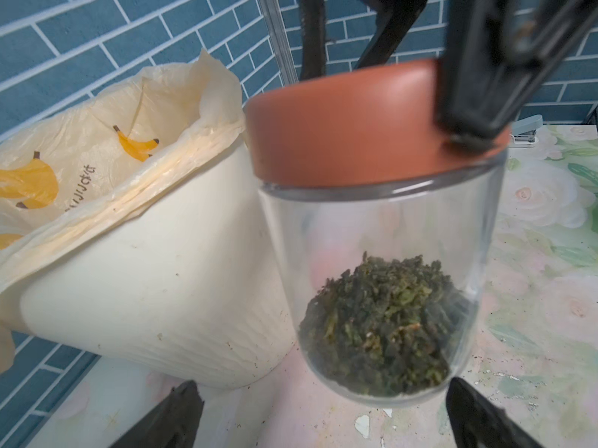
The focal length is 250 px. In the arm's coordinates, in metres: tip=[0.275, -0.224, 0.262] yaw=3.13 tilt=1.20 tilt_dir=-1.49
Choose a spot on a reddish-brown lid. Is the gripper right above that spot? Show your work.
Reddish-brown lid: pixel (346, 129)
Going straight down, the gripper lands at: (377, 444)
Error right in the picture ≈ 0.025 m, after correcting for the viewing angle (in raw pixels, the point is left of the landing spot)
Error up in the picture ≈ 0.031 m
Picture right, in the arm's axes = (cos(yaw), sin(yaw)) = (cos(3.13), sin(3.13)) = (-1.000, 0.012)
Picture up, in the arm's axes = (-sin(yaw), cos(yaw)) = (-0.012, -1.000)
Move = error right × picture right + error up × picture up = 0.025 × (-1.000, 0.012) + 0.031 × (-0.012, -1.000) = (-0.025, -0.031) m
New position = tip + move = (0.275, -0.224) + (-0.025, -0.031) = (0.250, -0.255) m
Distance to move = √((-0.025)² + (-0.031)²) = 0.040 m
Lined up (within 0.02 m)? 0.040 ≥ 0.02, so no
